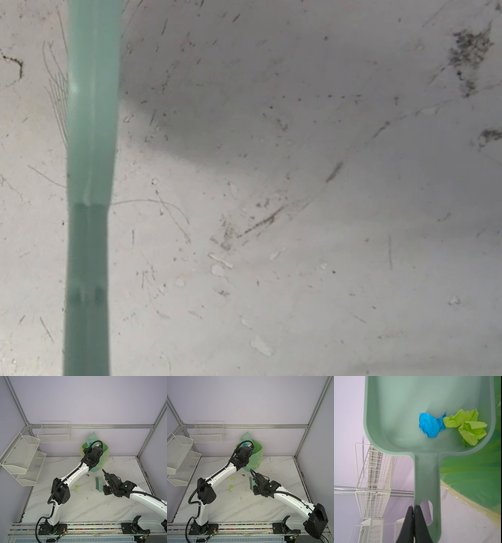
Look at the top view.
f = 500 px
From the viewpoint of this photo, the table at (x=417, y=279) is 0.257 m away.
In camera coordinates, the surface at (x=196, y=30) has a depth of 0.241 m.
The z-distance from the camera to the surface at (x=34, y=61) is 0.230 m.
The distance between the camera and the surface at (x=327, y=57) comes out to 0.250 m.
The camera depth at the surface at (x=215, y=69) is 0.243 m.
distance from the table at (x=417, y=279) to the surface at (x=34, y=61) is roughly 0.198 m
Looking through the camera, the surface at (x=371, y=126) is about 0.253 m away.
From where the picture was taken, the surface at (x=191, y=171) is about 0.242 m away.
